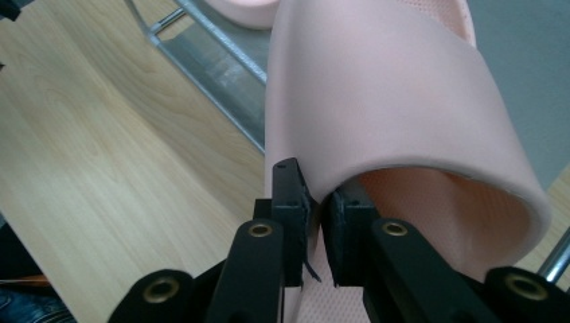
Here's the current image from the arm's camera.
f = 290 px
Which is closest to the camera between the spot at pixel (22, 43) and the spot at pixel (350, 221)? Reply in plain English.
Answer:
Looking at the spot at pixel (22, 43) and the spot at pixel (350, 221), what sits nearer the lens is the spot at pixel (350, 221).
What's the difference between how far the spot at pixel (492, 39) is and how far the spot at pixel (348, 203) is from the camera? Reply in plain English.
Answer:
The camera's distance to the spot at pixel (492, 39) is greater than its distance to the spot at pixel (348, 203) by 0.156m.
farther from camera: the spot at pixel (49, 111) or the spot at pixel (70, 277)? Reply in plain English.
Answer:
Looking at the spot at pixel (49, 111) and the spot at pixel (70, 277), the one further back is the spot at pixel (49, 111).
